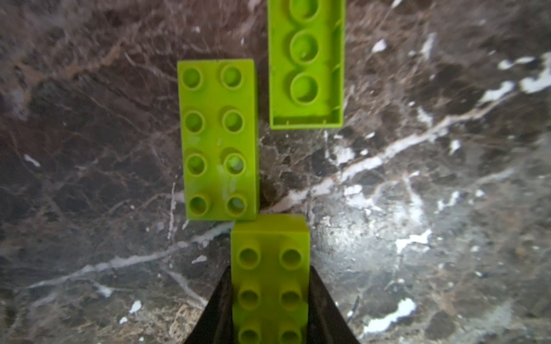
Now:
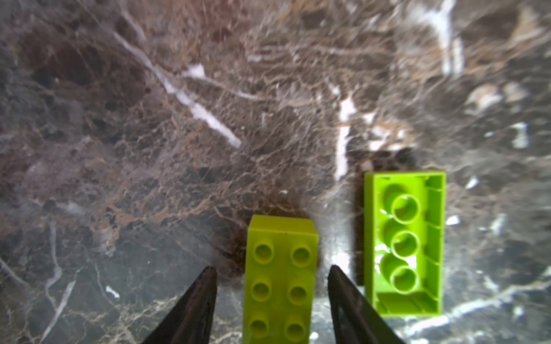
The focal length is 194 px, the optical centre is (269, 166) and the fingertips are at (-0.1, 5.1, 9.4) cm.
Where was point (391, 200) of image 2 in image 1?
[292, 4]
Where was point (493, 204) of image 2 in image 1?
[421, 23]
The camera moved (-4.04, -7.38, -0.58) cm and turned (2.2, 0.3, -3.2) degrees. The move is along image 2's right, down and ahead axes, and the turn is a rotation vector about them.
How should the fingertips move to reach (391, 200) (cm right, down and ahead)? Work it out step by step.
Match in image 1: (292, 4)
Lens distortion: small
Without the rotation = (292, 4) rotated by (-2.2, -0.3, 3.2) degrees = (299, 18)
Shift in y = 18 - 200 = -182 px
Pixels from centre = 18 - 166 = -148 px
Depth = (focal length * move down - pixels from centre * move ahead) / shift = (194 * (-7.38) - (-148) * (-0.58)) / (-182) = (-1431.72 - 85.84) / (-182) = -1517.56 / (-182) = 8.3 cm
Right of the camera = (x - centre x) * depth / focal length = (391 - 269) * 8.3 / 194 = 5.2 cm
Down from the camera = (y - centre y) * depth / focal length = (200 - 166) * 8.3 / 194 = 1.5 cm
Offset = (right, down, depth) - fingertips = (5.2, 1.5, 8.3) - (-0.1, 5.1, 9.4) = (5.3, -3.6, -1.1) cm
Between the fingers? no
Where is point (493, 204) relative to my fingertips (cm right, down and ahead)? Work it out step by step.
Match in image 1: (421, 23)
Lens distortion: small
Without the rotation = (421, 23) rotated by (-2.2, -0.3, 3.2) degrees = (423, 43)
Shift in y = 43 - 204 = -161 px
Pixels from centre = 43 - 166 = -123 px
Depth = (focal length * move down - pixels from centre * move ahead) / shift = (194 * (-7.38) - (-123) * (-0.58)) / (-161) = (-1431.72 - 71.34) / (-161) = -1503.06 / (-161) = 9.3 cm
Right of the camera = (x - centre x) * depth / focal length = (493 - 269) * 9.3 / 194 = 10.7 cm
Down from the camera = (y - centre y) * depth / focal length = (204 - 166) * 9.3 / 194 = 1.8 cm
Offset = (right, down, depth) - fingertips = (10.7, 1.8, 9.3) - (-0.1, 5.1, 9.4) = (10.8, -3.3, -0.1) cm
Between the fingers? no
